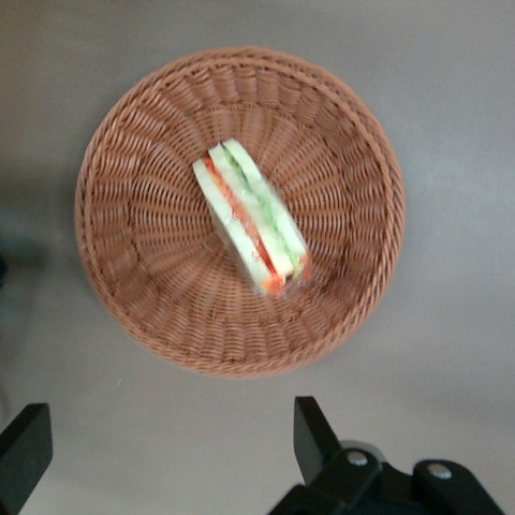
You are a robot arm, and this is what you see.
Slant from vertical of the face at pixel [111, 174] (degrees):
31°
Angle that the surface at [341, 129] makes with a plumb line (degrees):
25°
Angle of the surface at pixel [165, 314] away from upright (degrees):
35°
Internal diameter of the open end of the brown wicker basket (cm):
27.5 centimeters
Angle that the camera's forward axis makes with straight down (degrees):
12°
